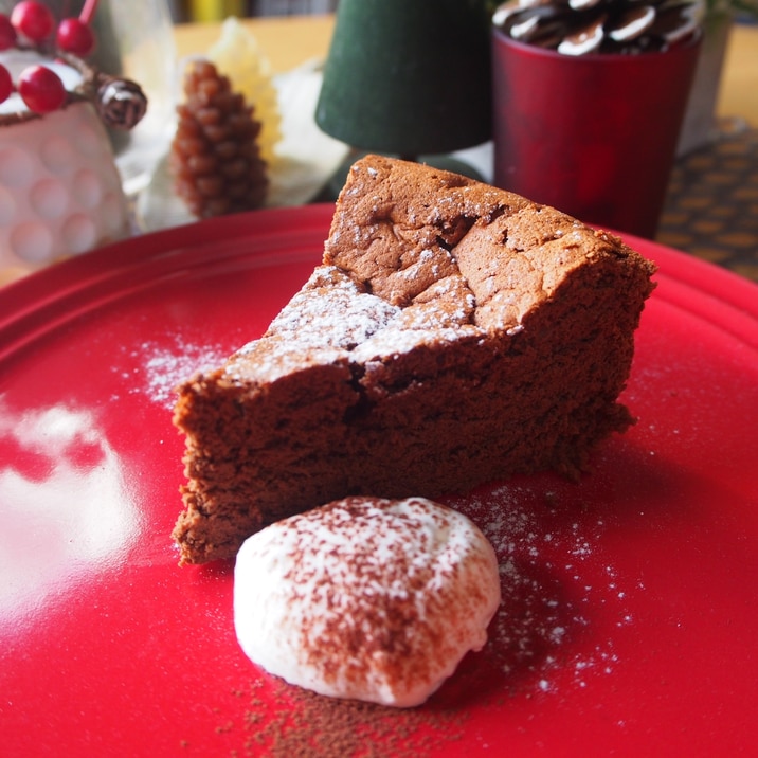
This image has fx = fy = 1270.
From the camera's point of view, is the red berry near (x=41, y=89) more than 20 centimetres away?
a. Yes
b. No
a
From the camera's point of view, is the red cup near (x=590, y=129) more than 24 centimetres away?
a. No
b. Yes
b
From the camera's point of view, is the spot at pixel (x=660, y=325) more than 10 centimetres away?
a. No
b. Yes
b
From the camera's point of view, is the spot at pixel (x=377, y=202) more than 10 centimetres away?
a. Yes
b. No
a
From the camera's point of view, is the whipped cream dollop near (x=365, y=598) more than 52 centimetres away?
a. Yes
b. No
b
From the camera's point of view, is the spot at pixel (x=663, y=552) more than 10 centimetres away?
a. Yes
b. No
a
